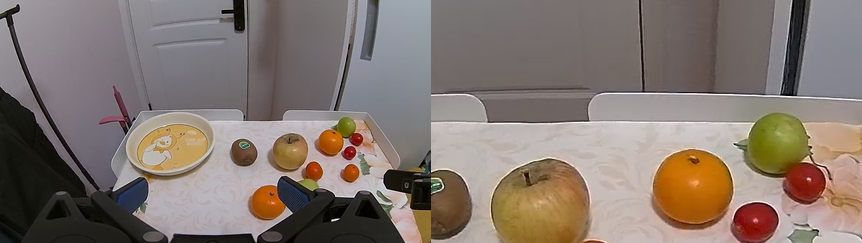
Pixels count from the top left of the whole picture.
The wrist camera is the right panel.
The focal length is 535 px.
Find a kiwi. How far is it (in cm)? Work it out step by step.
Location: (440, 203)
Edge pixels: (441, 169), (441, 239)
Size in pixels = 239 - 169 = 70 px
Actual size ≈ 5.7 cm
Distance from the camera = focal length · actual size / size in pixels = 535 · 5.7 / 70 = 43.6 cm
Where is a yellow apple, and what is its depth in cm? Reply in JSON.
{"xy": [540, 208], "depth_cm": 36.4}
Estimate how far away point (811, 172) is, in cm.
42.2
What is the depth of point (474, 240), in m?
0.42
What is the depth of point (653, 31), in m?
1.40
